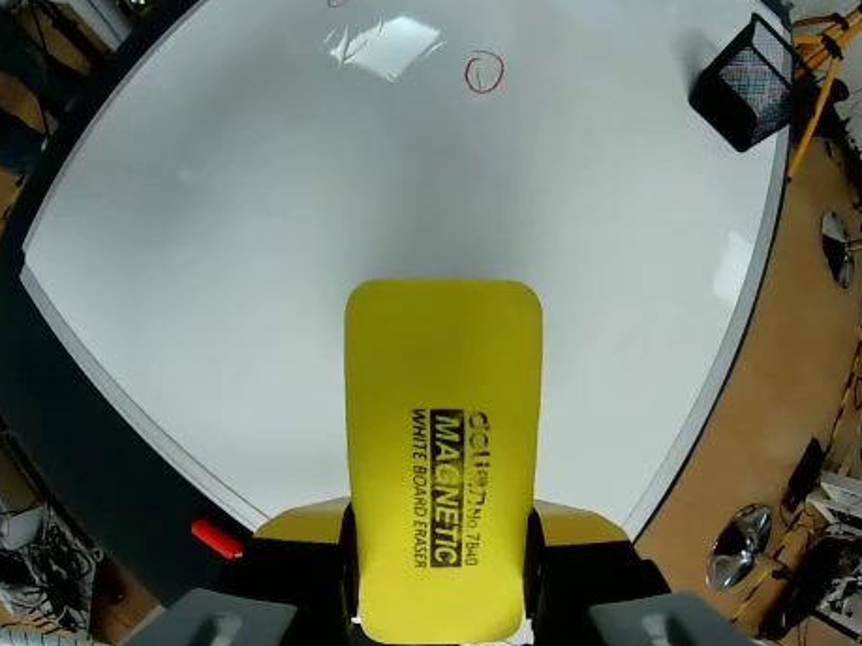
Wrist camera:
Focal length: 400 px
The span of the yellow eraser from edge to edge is 1.8 inches.
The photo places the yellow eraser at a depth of 3.5 inches.
